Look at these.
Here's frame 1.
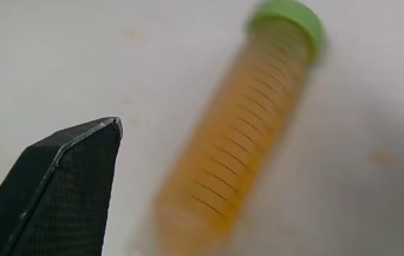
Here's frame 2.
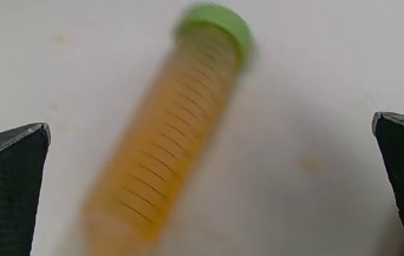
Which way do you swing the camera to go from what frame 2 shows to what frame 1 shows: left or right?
Left
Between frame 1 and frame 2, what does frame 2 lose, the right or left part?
Left
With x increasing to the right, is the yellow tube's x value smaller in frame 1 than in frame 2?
No
